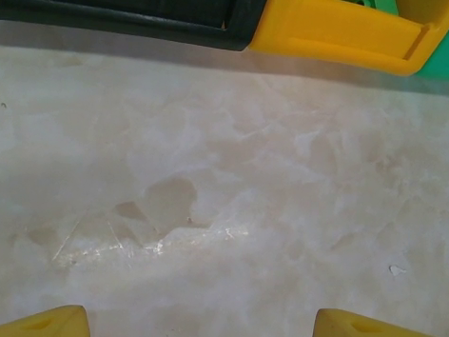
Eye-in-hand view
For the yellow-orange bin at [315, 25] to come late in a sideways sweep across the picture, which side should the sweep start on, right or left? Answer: left
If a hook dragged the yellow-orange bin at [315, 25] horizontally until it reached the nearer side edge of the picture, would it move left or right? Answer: right
